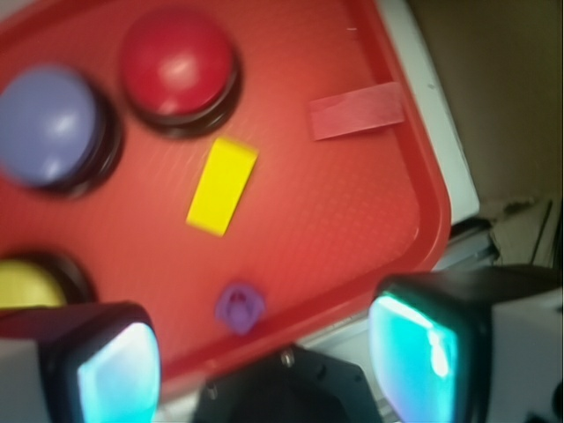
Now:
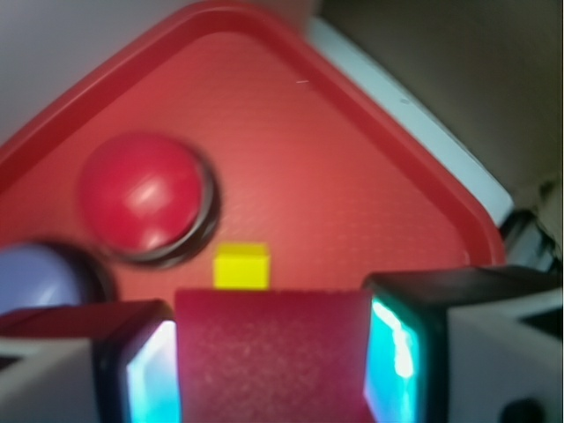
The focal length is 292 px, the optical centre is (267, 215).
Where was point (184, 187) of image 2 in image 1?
[211, 74]
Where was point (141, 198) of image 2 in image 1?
[173, 70]
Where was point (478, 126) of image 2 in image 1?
[479, 132]
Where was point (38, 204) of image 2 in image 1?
[82, 45]
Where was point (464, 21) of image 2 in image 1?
[504, 33]
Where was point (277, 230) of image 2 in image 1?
[272, 146]
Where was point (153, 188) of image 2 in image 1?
[186, 65]
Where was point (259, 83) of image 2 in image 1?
[310, 13]
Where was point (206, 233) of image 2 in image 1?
[214, 122]
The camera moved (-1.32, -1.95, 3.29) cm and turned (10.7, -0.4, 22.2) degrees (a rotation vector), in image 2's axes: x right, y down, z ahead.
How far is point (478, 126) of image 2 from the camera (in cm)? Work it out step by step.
Match in image 1: (479, 132)
Lens distortion: too large to triangulate
Depth by eye ~ 20.6 cm
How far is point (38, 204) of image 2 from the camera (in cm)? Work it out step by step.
Match in image 1: (82, 45)
Lens distortion: too large to triangulate
Depth by eye ~ 18.7 cm
